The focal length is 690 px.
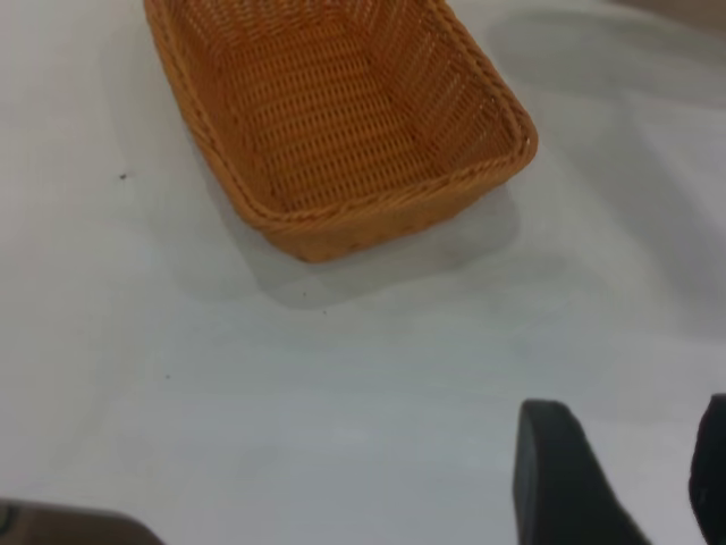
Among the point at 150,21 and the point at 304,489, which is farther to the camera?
the point at 150,21

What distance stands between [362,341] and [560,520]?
0.376 meters

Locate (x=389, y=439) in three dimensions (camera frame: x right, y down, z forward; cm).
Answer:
(2.0, 10.1, 42.8)

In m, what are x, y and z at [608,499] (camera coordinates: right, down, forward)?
(0.034, 0.030, 0.094)

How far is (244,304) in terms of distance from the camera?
475 mm

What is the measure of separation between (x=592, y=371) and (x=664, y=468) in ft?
0.232

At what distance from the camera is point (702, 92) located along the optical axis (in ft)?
1.930

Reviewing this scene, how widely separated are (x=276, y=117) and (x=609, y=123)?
27.1 cm

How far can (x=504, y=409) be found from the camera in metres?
0.440

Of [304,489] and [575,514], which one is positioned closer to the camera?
[575,514]

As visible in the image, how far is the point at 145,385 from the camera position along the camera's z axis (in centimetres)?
44.3

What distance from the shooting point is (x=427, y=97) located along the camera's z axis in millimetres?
531

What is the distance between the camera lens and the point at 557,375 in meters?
0.453

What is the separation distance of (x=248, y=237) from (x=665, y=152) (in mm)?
335

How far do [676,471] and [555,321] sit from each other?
11.7 centimetres

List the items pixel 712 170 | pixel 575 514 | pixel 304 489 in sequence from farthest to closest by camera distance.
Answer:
1. pixel 712 170
2. pixel 304 489
3. pixel 575 514

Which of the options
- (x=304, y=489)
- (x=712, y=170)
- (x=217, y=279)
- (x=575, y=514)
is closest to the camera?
(x=575, y=514)

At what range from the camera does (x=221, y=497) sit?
409 millimetres

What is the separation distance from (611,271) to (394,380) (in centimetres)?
17.9

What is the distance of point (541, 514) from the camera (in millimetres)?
90

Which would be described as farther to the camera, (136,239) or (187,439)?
(136,239)

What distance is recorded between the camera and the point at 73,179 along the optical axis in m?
0.525

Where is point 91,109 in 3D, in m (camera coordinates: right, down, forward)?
(-0.214, -0.136, 0.561)
